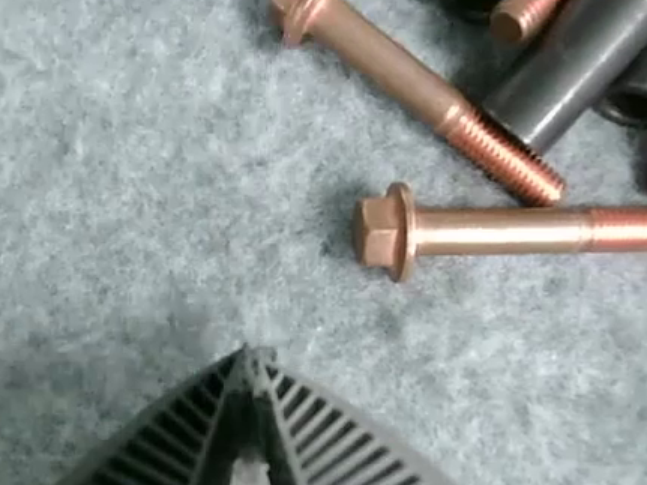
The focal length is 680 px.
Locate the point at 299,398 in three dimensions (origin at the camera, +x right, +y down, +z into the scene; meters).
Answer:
(-0.004, 0.027, 0.117)

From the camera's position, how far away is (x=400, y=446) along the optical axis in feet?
0.328

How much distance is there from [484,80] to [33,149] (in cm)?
10.8

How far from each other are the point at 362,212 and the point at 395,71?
3.3 cm

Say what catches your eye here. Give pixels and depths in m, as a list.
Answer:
- sleeve (575,54): 0.150 m

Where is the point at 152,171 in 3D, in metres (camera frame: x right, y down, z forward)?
(-0.041, -0.017, 0.159)

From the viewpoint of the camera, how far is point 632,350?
0.158m

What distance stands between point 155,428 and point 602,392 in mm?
104

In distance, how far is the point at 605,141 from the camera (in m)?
0.165

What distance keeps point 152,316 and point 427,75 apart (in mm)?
83

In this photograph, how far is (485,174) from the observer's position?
16.4cm

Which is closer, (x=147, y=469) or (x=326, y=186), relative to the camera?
(x=147, y=469)

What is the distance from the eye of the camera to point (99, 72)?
0.162 metres

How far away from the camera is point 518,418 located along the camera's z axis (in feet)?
0.505

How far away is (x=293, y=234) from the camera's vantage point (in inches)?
6.25

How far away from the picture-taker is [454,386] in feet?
0.507

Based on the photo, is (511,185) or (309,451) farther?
(511,185)
